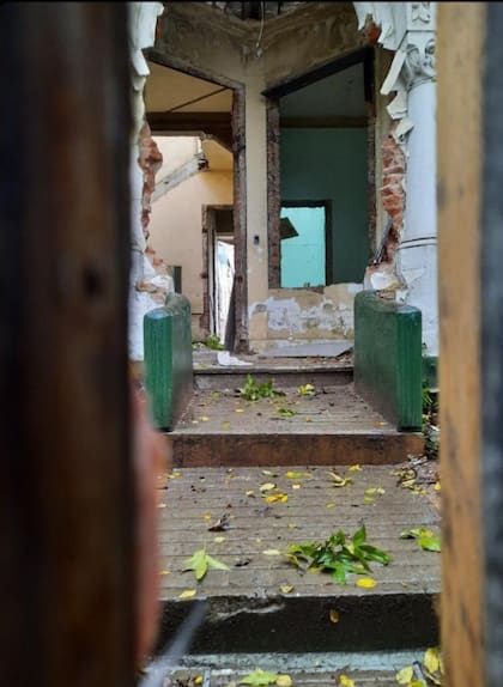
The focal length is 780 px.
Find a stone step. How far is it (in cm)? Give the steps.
Pixel: (272, 576)
Edges: (162, 545), (437, 578)
Apparent size = sqrt((437 - 162)**2 + (578 - 545)**2) = 277 px
Actual size ~ 134.0 cm
Distance from the camera = focal length * actual size / apparent size = 780 * 134.0 / 277 = 377.3 cm
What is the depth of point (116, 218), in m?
2.380
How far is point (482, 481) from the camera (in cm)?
245.4
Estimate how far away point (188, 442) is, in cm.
496.9
